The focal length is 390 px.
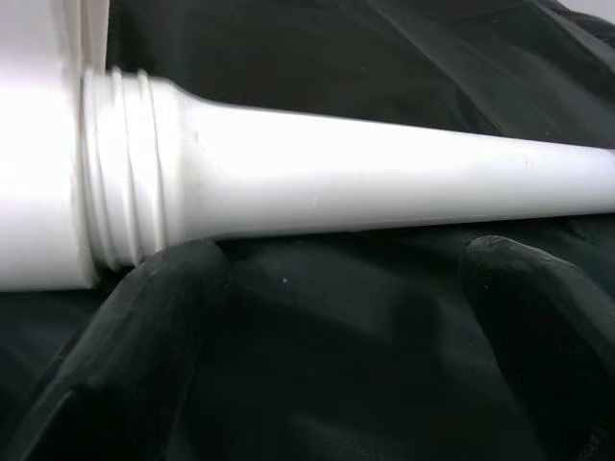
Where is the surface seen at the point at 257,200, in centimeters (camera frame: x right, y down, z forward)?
(-1.4, -0.7, 9.8)

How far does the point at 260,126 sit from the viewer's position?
0.320 feet

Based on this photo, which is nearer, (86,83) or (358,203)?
(86,83)

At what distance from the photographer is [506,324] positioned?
7.8 cm

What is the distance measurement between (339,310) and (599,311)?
6.7cm

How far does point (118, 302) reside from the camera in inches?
2.48

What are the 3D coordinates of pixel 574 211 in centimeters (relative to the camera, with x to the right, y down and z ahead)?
(10.8, -0.7, 15.9)

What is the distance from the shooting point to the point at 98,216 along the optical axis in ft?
0.264

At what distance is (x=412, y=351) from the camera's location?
11.6 centimetres

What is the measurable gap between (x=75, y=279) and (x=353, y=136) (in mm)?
77

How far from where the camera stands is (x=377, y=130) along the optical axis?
0.372 feet

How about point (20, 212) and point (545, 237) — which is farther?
point (545, 237)

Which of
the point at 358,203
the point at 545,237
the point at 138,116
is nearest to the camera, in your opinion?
the point at 138,116

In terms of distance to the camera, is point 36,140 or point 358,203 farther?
point 358,203

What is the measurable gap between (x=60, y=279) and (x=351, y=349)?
75mm

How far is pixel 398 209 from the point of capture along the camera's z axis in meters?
0.118

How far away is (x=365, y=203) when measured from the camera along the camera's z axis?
110 mm

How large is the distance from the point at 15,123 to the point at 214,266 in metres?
0.047

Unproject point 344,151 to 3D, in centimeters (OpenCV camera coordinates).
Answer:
(0.9, -2.1, 10.5)

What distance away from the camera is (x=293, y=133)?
10.1cm

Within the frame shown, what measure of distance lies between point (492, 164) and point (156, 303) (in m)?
0.112

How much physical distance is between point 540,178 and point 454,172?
4.2cm

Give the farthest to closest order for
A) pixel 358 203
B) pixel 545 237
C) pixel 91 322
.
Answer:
pixel 545 237 > pixel 358 203 > pixel 91 322
